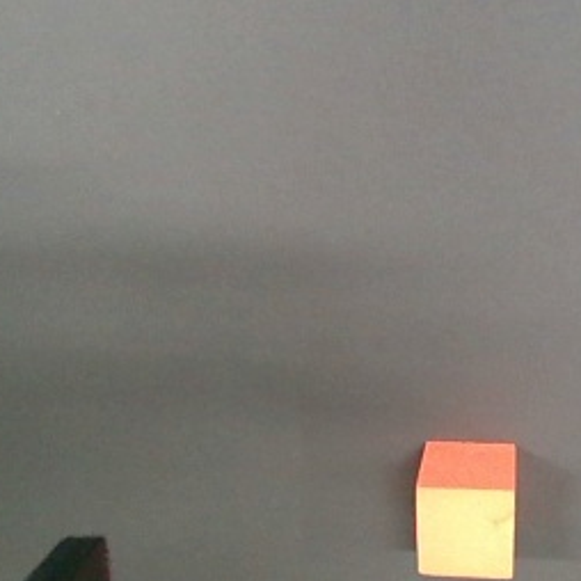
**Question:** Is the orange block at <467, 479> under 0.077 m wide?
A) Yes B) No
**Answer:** A

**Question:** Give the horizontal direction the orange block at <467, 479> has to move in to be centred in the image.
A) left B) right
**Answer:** A

